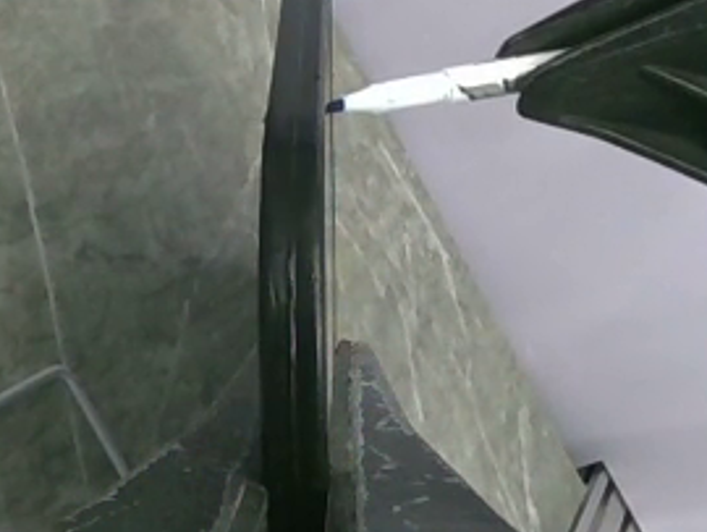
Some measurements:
Relative to the camera, is the spot at pixel <92, 302> farther off than the spot at pixel <464, 315>?
no
Using depth, how far is the spot at pixel <485, 336> from the spot at pixel <464, 315> (millimeters)? Just the number.
28
Tell me the distance from the viewpoint to the spot at pixel <642, 302>. [millimeters] Just the number.
776
Is it the spot at pixel <260, 100> or the spot at pixel <485, 336> that's closer to the camera?
spot at pixel <260, 100>
What's the depth of the spot at pixel <530, 412> in this frame (millimeters)? Just the number.
766
Taking depth into account, what's the distance between the spot at pixel <530, 412> and the spot at pixel <92, 302> (millimeters)? Just the number.
426
